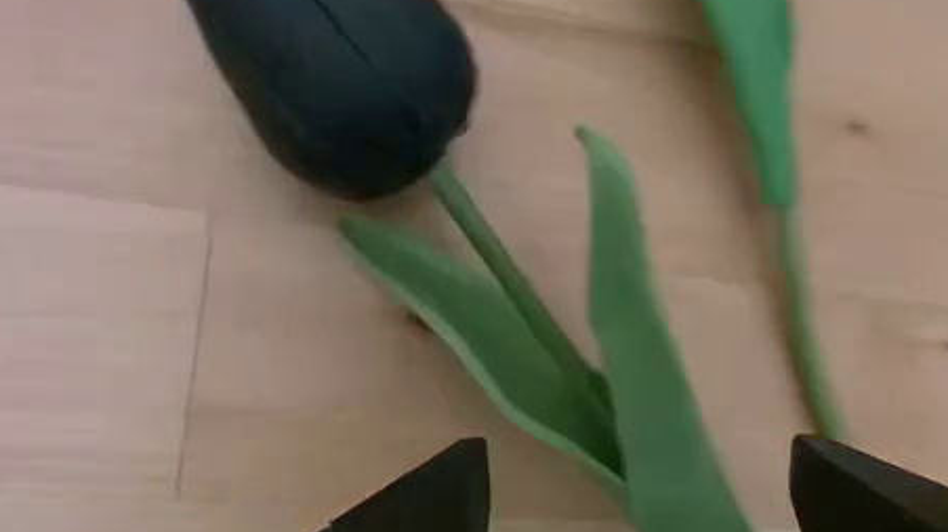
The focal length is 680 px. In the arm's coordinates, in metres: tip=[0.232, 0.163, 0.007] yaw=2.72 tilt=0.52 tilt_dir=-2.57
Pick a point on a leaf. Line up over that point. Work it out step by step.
Leaf: pixel (457, 301)
Where the gripper would land: (603, 464)
Offset right in the image: about -0.026 m
Offset up in the image: about 0.029 m
Image right, in the arm's axes = (cos(yaw), sin(yaw)) = (cos(2.72), sin(2.72)) = (-0.912, 0.409)
Image up, in the arm's axes = (-sin(yaw), cos(yaw)) = (-0.409, -0.912)
Move = offset right * image right + offset up * image up = -0.026 * (-0.912, 0.409) + 0.029 * (-0.409, -0.912) = (0.012, -0.037) m
Target = tip + move = (0.232, 0.163) + (0.012, -0.037) = (0.244, 0.126) m
Length of the move = sqrt(0.012^2 + (-0.037)^2) = 0.039 m
Lined up already (within 0.02 m)? 0.039 >= 0.02, so no
